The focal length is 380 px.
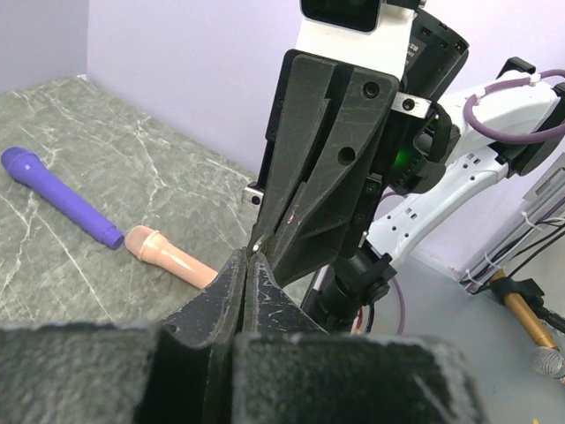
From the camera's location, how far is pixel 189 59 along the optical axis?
0.800 meters

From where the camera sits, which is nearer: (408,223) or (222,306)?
(222,306)

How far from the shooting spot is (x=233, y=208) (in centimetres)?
72.2

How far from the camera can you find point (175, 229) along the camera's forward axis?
0.628m

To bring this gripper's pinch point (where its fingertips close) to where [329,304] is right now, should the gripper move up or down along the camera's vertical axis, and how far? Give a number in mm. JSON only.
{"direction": "down", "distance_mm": 122}

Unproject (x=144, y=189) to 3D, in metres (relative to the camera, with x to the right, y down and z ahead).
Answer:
(-0.247, -0.040, 0.671)

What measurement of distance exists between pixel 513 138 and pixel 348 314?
320mm

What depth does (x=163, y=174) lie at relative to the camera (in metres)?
0.722

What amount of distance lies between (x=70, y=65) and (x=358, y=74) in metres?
0.892

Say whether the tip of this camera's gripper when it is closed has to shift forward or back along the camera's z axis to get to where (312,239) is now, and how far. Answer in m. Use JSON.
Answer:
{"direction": "forward", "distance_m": 0.047}

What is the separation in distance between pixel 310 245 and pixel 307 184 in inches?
1.47

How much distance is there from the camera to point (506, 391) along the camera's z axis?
0.625 m

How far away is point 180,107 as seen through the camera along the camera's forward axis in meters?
0.862

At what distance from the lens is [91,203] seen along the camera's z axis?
1.968 ft

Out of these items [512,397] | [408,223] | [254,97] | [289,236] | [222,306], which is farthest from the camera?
[254,97]

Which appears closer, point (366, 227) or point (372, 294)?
point (366, 227)

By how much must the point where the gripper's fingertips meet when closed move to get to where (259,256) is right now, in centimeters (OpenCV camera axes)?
(0.4, -0.3, -1.3)

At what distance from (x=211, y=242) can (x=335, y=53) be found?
19.10 inches

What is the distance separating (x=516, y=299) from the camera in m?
0.773

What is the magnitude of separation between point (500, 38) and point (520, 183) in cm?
26.0

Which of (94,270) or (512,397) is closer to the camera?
(94,270)

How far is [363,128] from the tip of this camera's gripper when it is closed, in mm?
81

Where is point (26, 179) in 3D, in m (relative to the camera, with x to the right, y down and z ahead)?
(-0.389, -0.049, 0.557)

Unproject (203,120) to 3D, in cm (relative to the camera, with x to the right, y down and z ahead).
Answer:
(-18.0, -20.7, 85.9)

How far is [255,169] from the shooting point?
0.872 m

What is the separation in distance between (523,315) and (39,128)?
38.86 inches

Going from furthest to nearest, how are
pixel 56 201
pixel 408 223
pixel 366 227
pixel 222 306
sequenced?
pixel 56 201, pixel 408 223, pixel 366 227, pixel 222 306
